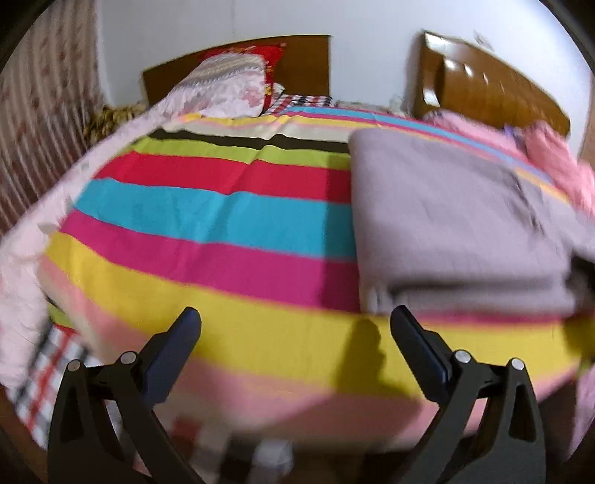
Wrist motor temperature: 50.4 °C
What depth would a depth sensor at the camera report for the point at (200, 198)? 21.1cm
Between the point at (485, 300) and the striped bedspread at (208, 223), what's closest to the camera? the point at (485, 300)
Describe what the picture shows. A black gripper reaches toward a folded lilac garment lying on a bed with a brightly striped cover, with pillows and wooden headboards in the background.
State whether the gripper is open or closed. The gripper is open.
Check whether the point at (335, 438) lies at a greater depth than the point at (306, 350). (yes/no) no
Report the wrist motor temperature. The wrist motor temperature is 50.4 °C.
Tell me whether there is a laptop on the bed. No, there is no laptop on the bed.
